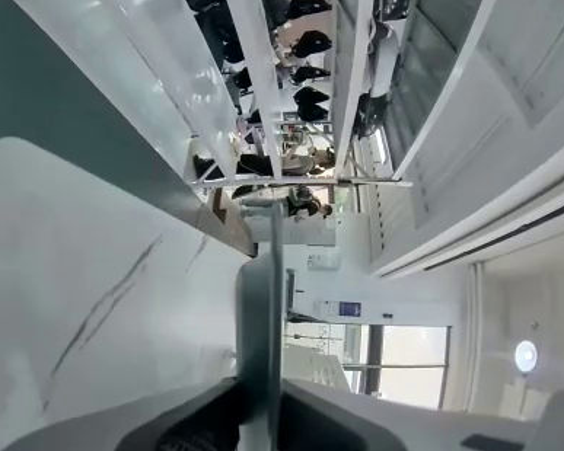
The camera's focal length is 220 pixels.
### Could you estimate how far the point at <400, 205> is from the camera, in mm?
The depth is 3926 mm.

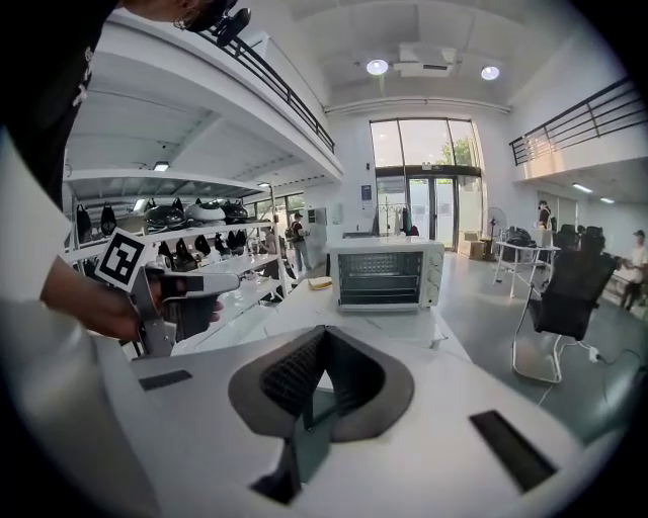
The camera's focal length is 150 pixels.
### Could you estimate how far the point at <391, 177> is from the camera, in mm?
The depth is 4231 mm.

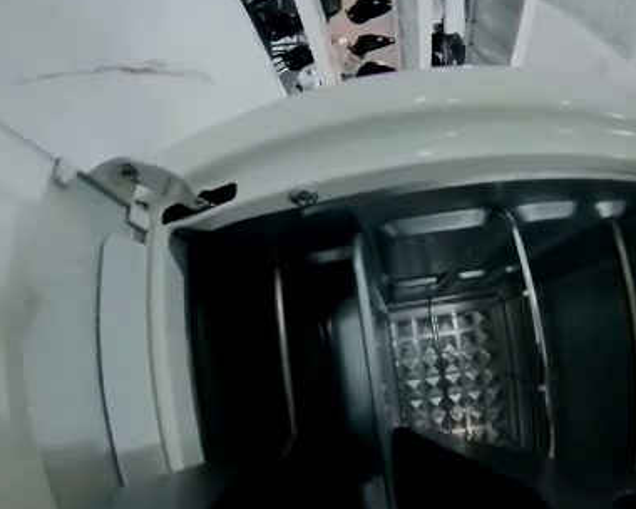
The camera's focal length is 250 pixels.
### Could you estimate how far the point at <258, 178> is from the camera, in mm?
The depth is 87 mm.

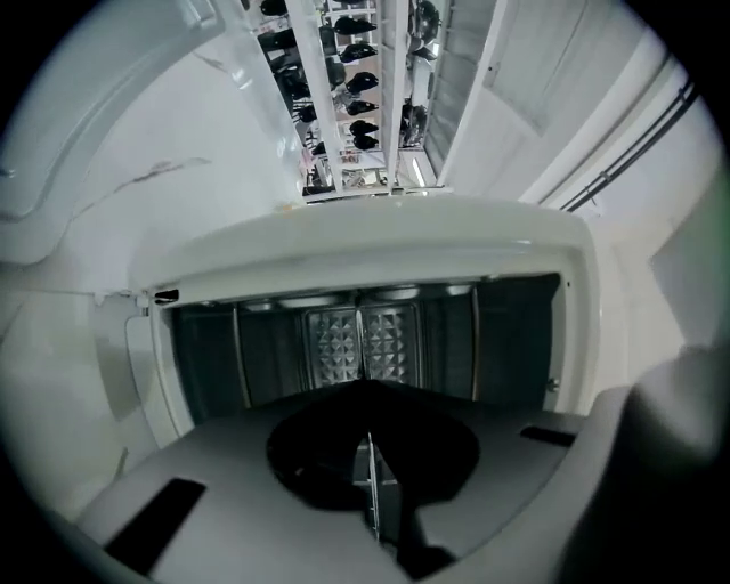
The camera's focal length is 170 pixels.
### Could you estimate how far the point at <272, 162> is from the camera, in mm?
The depth is 250 mm.

